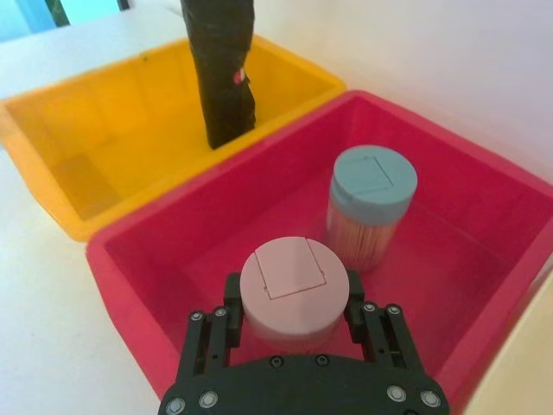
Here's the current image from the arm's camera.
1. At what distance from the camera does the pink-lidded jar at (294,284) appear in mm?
155
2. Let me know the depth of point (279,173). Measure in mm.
265
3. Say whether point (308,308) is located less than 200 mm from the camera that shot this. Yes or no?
yes
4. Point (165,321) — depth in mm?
227
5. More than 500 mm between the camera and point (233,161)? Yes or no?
no
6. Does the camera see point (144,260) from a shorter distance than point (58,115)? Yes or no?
yes
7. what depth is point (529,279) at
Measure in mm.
166
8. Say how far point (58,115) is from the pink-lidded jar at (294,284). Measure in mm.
276
